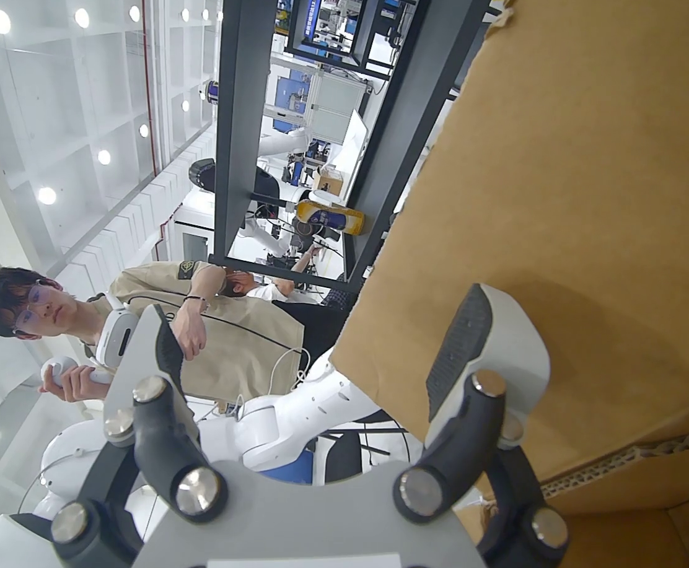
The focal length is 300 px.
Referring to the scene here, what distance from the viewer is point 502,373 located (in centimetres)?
7.8

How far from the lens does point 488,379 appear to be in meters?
0.075

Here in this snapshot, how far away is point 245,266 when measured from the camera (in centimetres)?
66.2

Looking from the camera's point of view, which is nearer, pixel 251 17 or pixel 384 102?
pixel 251 17

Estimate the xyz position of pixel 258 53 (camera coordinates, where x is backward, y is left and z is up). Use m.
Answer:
(-0.525, 0.163, 0.427)

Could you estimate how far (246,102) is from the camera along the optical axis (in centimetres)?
53.1

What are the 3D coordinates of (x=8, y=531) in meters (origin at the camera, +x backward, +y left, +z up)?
(-0.292, 0.393, -0.294)

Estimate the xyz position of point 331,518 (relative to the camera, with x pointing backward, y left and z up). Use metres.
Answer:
(-0.058, 0.003, -0.046)

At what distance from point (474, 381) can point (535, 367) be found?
0.051ft

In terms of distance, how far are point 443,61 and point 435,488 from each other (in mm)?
547

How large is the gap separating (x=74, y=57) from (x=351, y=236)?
4939 millimetres

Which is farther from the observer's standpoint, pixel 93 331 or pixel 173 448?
pixel 93 331

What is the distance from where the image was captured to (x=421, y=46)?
560 mm

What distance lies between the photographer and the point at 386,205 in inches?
23.53

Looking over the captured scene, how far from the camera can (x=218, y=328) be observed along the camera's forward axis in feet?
2.485

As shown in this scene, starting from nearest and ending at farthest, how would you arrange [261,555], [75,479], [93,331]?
[261,555], [75,479], [93,331]

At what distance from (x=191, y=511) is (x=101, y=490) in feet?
0.095

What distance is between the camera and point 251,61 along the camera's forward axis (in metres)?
0.498

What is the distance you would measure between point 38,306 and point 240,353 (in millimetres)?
494

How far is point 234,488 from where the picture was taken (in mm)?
60

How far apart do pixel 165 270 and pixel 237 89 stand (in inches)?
23.75

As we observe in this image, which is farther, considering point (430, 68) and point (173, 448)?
point (430, 68)

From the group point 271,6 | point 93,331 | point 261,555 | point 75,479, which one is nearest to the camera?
point 261,555
